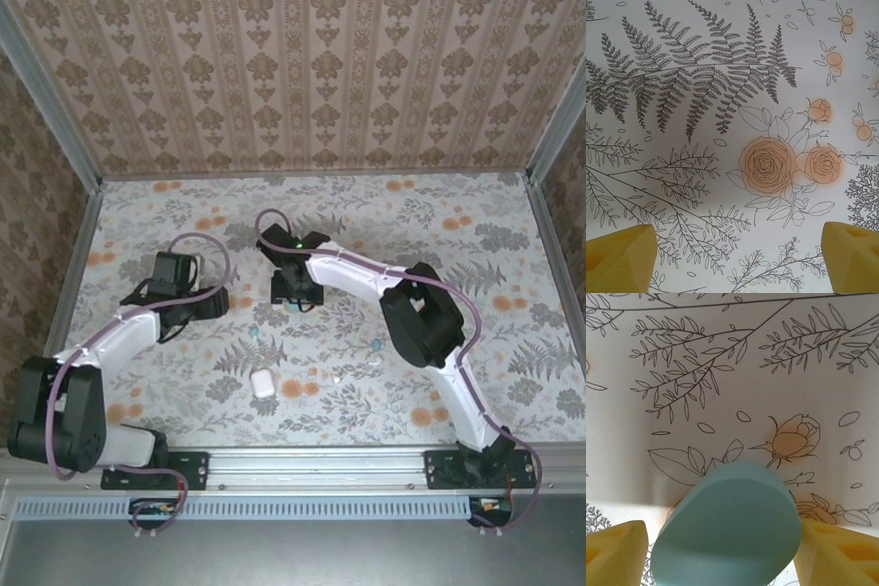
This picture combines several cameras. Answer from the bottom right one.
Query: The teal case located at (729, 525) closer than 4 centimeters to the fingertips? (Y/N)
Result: Y
